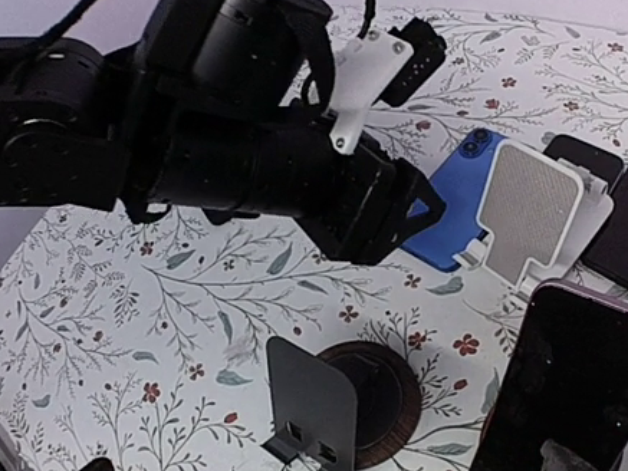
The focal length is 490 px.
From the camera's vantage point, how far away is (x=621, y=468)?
23.6cm

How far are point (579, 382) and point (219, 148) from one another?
20.1 cm

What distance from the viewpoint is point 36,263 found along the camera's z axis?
0.545m

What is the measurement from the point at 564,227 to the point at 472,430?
5.52 inches

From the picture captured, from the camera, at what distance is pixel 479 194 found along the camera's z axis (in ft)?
1.271

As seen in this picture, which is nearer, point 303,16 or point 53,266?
point 303,16

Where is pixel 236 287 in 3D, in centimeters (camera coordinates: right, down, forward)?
(-6.7, 4.5, 42.0)

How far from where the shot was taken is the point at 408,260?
380mm

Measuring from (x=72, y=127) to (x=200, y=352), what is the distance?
0.253m

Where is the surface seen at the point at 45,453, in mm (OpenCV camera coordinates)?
(-248, 199, 374)

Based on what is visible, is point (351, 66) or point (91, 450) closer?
point (351, 66)

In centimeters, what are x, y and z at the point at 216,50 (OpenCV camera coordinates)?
(-4.0, -7.5, 18.8)

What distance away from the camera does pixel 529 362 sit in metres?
0.209

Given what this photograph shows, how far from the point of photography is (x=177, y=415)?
36.1 cm

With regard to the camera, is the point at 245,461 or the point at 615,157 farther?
the point at 615,157

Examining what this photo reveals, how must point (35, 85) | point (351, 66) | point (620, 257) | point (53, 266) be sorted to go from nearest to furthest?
point (35, 85) < point (351, 66) < point (620, 257) < point (53, 266)

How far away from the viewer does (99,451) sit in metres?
0.360

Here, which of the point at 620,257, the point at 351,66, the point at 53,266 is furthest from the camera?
the point at 53,266

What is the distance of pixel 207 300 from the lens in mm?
421

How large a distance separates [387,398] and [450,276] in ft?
0.349

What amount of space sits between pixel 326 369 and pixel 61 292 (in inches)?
14.87

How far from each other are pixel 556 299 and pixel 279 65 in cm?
15.6

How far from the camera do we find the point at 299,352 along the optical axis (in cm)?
26.4
